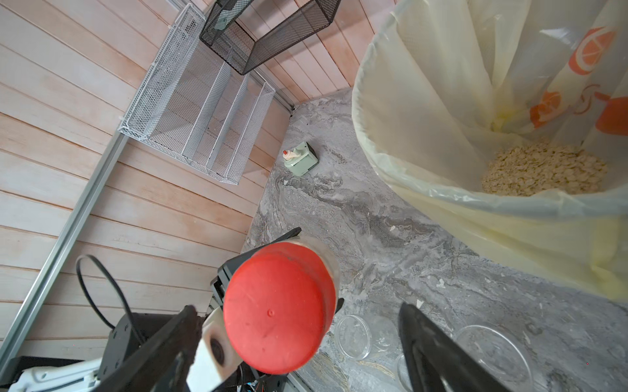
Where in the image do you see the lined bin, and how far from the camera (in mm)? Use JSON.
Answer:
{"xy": [373, 101], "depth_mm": 234}

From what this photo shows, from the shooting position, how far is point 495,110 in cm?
31.1

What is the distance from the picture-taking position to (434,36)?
25.0 centimetres

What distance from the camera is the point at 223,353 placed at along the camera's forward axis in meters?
0.15

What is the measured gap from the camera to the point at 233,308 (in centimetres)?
12.8

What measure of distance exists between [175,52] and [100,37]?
0.17 m

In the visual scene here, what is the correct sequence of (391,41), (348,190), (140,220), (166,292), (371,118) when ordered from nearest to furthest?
(371,118), (391,41), (348,190), (140,220), (166,292)

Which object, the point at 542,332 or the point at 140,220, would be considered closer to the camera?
the point at 542,332

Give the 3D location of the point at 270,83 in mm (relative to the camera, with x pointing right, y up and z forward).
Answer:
(-112, 378, 806)

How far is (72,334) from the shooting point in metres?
0.55

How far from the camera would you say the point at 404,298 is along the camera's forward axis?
387mm

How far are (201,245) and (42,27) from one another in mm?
610

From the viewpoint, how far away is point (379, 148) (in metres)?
0.19

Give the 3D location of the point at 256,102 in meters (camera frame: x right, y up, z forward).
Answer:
(-0.152, 0.287, 0.738)

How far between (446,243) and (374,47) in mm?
315

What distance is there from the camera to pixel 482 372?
0.197ft

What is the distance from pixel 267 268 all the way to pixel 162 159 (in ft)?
2.16
